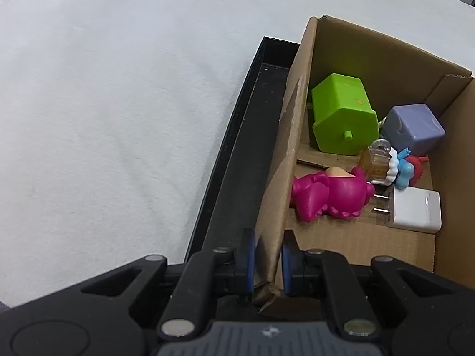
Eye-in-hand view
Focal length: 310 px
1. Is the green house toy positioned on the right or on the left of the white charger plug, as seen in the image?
left
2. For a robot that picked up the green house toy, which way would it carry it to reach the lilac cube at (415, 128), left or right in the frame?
right
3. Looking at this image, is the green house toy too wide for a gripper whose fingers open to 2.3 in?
no
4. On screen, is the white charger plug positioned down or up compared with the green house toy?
down
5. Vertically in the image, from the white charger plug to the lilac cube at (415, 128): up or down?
up
